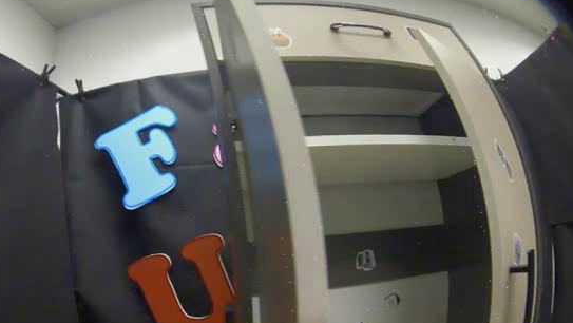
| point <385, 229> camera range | 66.2 cm. |
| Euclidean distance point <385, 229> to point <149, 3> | 143.4 cm. |
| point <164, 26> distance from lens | 131.9 cm. |
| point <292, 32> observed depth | 47.3 cm. |
